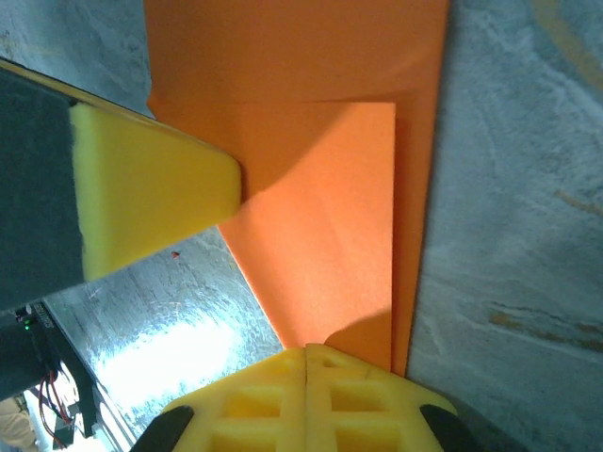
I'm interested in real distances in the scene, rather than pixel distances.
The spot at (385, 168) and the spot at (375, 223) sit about 1 cm from each other.
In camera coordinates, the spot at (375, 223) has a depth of 7 cm.
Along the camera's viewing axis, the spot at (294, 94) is 8 cm out.
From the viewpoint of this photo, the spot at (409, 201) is 7 cm away.
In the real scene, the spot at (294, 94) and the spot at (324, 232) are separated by 3 cm, point to point.
